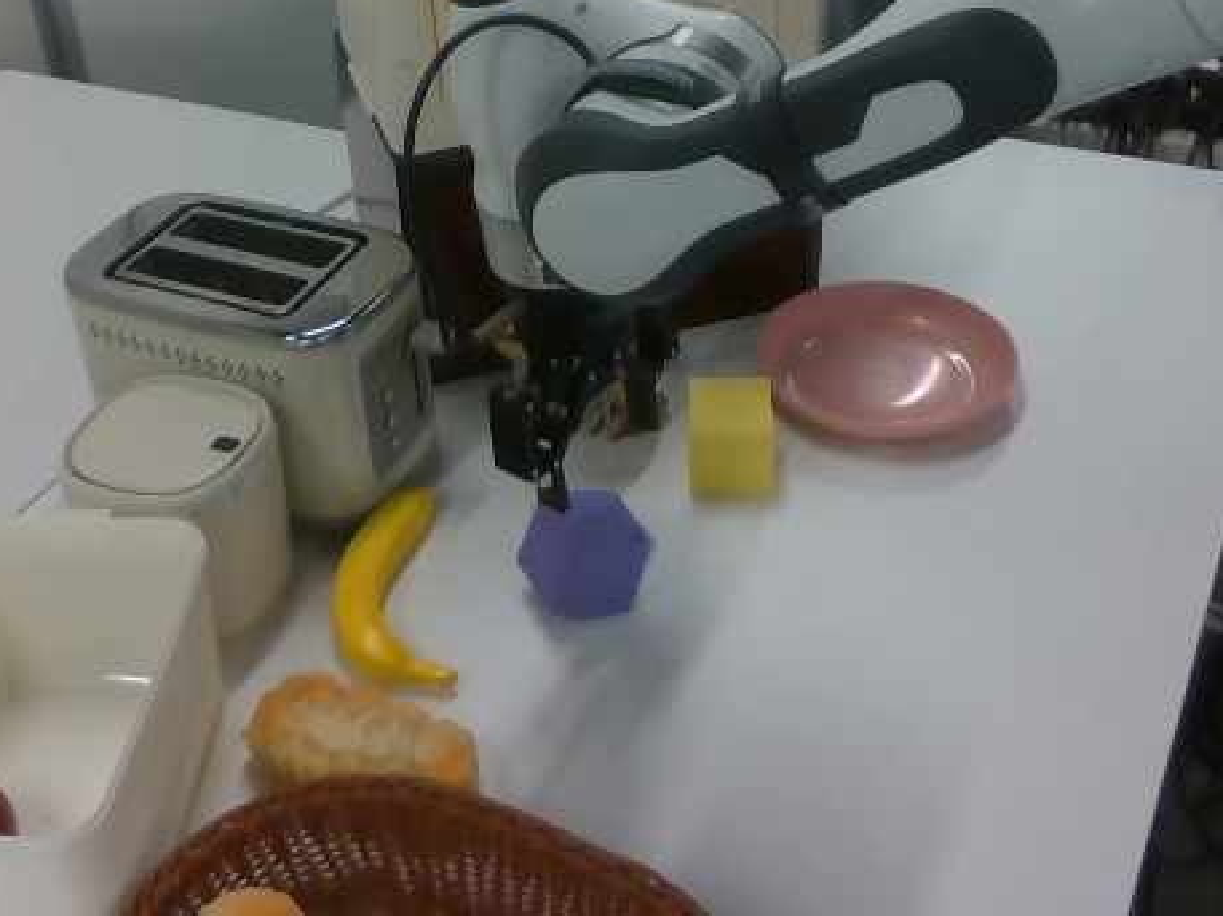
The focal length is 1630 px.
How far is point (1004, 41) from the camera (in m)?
0.65
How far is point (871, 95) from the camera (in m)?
0.68
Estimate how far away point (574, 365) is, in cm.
96.6
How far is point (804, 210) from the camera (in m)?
0.72
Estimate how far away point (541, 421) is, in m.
0.98
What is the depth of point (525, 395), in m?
0.95
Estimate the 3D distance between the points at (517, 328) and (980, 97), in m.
0.36
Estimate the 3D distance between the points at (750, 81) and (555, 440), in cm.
27.3
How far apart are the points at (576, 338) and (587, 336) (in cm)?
0.6
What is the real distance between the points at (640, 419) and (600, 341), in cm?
13.7
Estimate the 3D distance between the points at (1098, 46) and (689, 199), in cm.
18.0
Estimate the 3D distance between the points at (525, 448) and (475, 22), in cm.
26.4
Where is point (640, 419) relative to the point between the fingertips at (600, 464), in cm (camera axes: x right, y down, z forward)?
2.8, -2.7, 2.0
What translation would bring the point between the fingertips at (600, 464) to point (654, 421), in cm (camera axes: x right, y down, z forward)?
3.5, -2.6, 1.1
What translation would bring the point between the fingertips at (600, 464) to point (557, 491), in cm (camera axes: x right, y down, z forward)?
-3.0, 1.1, -4.2
